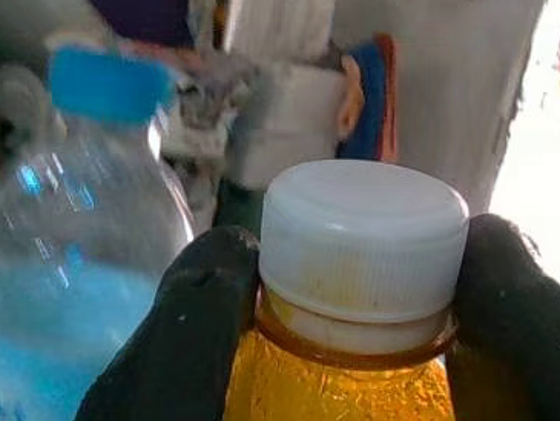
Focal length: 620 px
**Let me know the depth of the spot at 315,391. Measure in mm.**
Approx. 82 mm

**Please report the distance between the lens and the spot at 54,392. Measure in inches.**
Approx. 5.8 in

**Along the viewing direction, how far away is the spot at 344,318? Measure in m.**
Approx. 0.077 m

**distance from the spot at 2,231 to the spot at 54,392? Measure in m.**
Approx. 0.042 m

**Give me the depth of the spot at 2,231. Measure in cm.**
Approx. 15.6 cm

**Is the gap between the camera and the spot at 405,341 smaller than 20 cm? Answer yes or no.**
Yes

